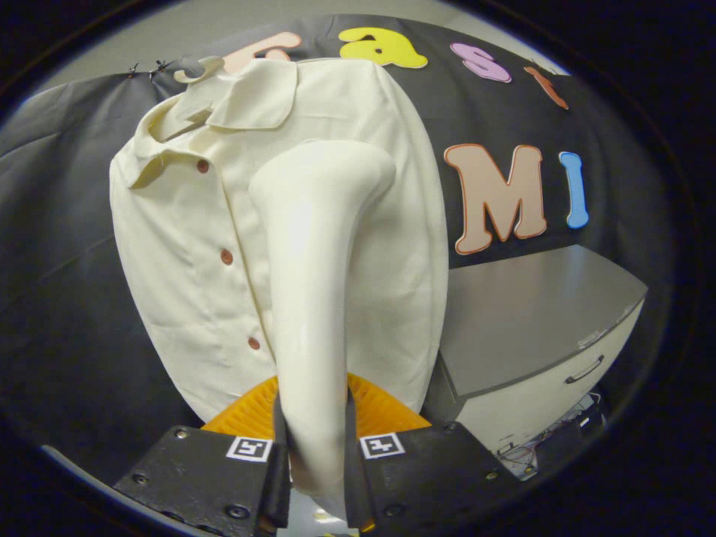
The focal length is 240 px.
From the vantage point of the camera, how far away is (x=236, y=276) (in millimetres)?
195

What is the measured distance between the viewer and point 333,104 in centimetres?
16.2

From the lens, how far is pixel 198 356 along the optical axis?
225 millimetres

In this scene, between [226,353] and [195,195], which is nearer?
[195,195]

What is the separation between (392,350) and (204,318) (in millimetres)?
189

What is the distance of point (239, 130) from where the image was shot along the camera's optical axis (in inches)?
6.26

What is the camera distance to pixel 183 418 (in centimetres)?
35.6

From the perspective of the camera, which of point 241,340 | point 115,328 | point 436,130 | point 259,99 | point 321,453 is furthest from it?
point 436,130

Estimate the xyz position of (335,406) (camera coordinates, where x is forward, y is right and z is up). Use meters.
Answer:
(0.087, -0.007, -0.066)

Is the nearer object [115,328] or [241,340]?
[241,340]

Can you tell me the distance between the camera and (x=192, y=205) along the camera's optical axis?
180 millimetres

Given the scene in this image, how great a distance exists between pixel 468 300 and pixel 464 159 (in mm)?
368

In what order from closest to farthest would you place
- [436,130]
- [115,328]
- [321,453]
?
1. [321,453]
2. [115,328]
3. [436,130]

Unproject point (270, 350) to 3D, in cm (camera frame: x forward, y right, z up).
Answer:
(21.0, -8.2, -9.0)

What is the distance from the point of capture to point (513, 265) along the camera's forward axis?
17.14 inches

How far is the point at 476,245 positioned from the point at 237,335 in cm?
55.1

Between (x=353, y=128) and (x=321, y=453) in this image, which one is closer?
(x=321, y=453)

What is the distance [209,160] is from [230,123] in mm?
42

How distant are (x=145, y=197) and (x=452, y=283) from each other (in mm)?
479

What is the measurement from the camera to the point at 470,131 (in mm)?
434

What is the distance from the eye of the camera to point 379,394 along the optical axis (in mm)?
105

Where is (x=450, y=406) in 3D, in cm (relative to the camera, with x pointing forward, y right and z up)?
(21.3, 10.9, -16.9)

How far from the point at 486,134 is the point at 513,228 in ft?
0.913
